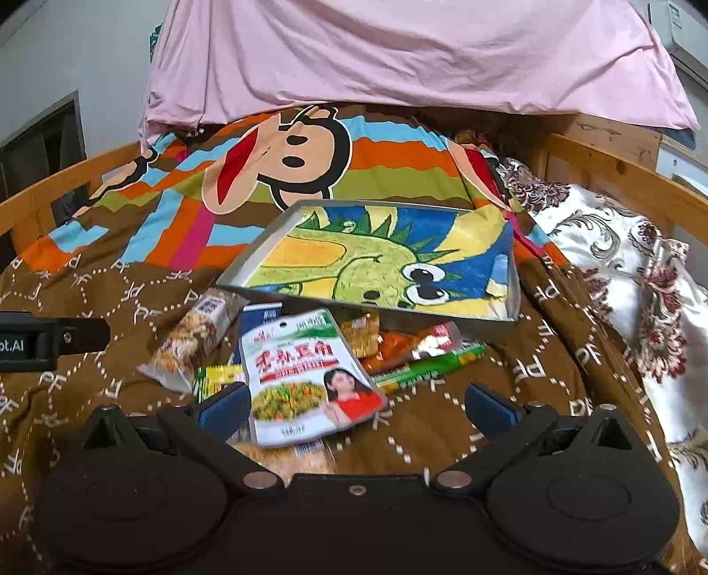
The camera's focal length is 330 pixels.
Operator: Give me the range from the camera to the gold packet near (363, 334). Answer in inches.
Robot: 11.8 inches.
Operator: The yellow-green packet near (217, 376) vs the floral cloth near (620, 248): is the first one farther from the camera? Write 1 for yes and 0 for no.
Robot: 0
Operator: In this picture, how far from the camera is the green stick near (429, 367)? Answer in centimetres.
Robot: 28.1 centimetres.
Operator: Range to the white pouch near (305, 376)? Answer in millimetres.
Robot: 258 millimetres.
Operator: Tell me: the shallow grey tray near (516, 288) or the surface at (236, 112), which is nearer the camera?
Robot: The shallow grey tray near (516, 288).
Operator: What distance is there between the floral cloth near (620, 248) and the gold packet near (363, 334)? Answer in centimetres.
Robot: 37.1 centimetres.
